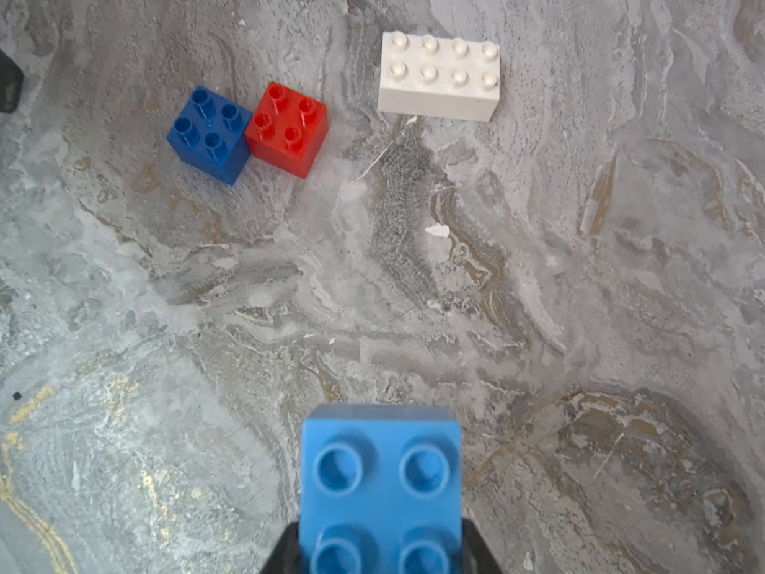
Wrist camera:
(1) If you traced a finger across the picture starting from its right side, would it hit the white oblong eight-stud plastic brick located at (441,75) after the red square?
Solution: No
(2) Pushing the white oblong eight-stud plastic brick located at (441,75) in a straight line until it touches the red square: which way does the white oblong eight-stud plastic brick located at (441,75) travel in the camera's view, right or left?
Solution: Left
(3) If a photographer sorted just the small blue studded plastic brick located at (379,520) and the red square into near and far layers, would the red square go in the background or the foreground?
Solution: The background
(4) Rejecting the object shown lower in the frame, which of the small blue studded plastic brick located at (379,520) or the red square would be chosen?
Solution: The red square
